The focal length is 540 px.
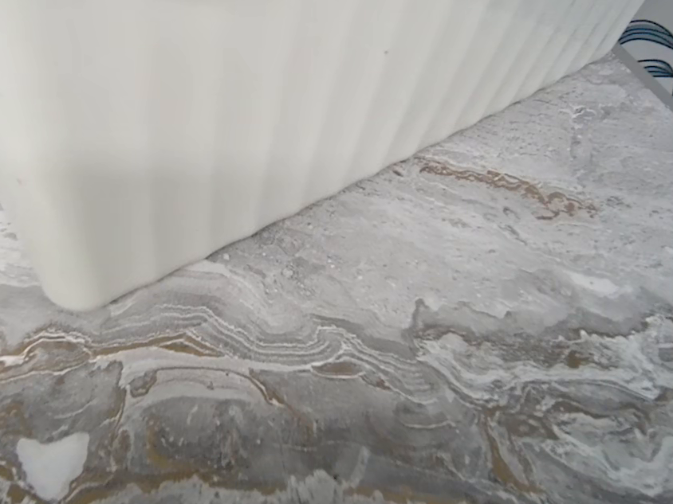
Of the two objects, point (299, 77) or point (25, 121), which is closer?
point (25, 121)

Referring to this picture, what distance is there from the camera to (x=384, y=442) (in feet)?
0.57

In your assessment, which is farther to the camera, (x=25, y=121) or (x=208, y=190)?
(x=208, y=190)

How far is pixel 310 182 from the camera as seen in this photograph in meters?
0.21

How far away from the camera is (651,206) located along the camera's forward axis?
26.8 centimetres

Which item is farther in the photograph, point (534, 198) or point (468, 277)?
point (534, 198)

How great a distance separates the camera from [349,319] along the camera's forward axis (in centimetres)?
19.8

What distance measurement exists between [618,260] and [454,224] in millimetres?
63

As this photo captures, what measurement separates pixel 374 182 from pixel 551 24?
94 millimetres

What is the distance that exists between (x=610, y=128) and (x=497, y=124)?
56mm

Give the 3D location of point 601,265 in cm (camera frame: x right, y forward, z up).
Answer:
(10.0, 24.0, -0.4)

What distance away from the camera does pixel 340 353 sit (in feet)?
0.62

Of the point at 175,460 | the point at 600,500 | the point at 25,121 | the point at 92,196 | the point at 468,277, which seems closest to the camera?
the point at 25,121

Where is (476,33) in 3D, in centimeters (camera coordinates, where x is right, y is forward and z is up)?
(4.8, 20.9, 7.4)

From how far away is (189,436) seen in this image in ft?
0.52

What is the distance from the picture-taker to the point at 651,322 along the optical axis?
0.23 meters

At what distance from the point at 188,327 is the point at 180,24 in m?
0.10

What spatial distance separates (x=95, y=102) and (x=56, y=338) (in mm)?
91

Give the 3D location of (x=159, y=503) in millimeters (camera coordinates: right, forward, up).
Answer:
(-51, 147, -67)

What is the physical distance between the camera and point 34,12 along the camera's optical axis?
89 mm

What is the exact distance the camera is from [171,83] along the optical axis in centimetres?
12.4

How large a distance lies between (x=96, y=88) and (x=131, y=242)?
5.7 centimetres

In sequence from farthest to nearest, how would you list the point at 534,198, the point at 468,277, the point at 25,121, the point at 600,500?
the point at 534,198 → the point at 468,277 → the point at 600,500 → the point at 25,121
